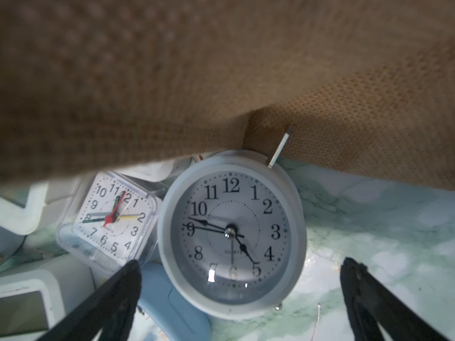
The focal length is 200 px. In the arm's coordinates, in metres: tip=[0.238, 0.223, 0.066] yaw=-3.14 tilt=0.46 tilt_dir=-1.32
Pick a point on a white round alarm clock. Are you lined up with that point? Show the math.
White round alarm clock: pixel (231, 232)
Going straight down, the gripper lands at: (238, 252)
Gap right in the picture ≈ -0.003 m
Gap up in the picture ≈ 0.010 m
Picture right, in the arm's axes = (cos(yaw), sin(yaw)) = (cos(-3.14), sin(-3.14)) = (-1.000, -0.002)
Picture up, in the arm's axes = (-sin(yaw), cos(yaw)) = (0.002, -1.000)
Move = gap right × picture right + gap up × picture up = -0.003 × (-1.000, -0.002) + 0.010 × (0.002, -1.000) = (0.003, -0.010) m
Target = tip + move = (0.238, 0.223) + (0.003, -0.010) = (0.241, 0.213) m
Length of the move = √(0.003² + (-0.010)²) = 0.010 m
Lined up (within 0.02 m)? 0.010 < 0.02, so yes
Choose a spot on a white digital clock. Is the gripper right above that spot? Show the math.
White digital clock: pixel (11, 311)
Going straight down, the gripper lands at: (238, 252)
Gap right in the picture ≈ -0.167 m
Gap up in the picture ≈ -0.058 m
Picture right, in the arm's axes = (cos(yaw), sin(yaw)) = (cos(-3.14), sin(-3.14)) = (-1.000, -0.002)
Picture up, in the arm's axes = (-sin(yaw), cos(yaw)) = (0.002, -1.000)
Move = gap right × picture right + gap up × picture up = -0.167 × (-1.000, -0.002) + (-0.058) × (0.002, -1.000) = (0.167, 0.058) m
Target = tip + move = (0.238, 0.223) + (0.167, 0.058) = (0.405, 0.281) m
Length of the move = √(0.167² + 0.058²) = 0.177 m
Lined up (within 0.02 m)? 0.177 ≥ 0.02, so no
